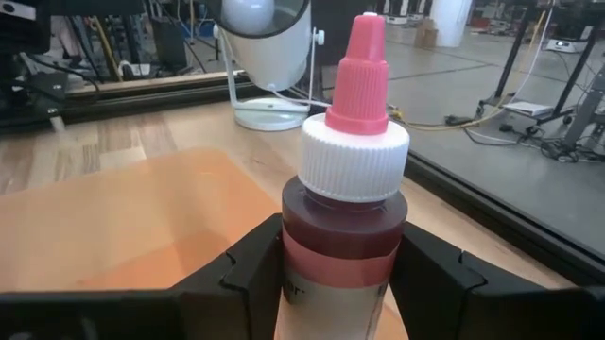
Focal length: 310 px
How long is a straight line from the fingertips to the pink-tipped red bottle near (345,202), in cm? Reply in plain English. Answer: Approximately 4 centimetres.
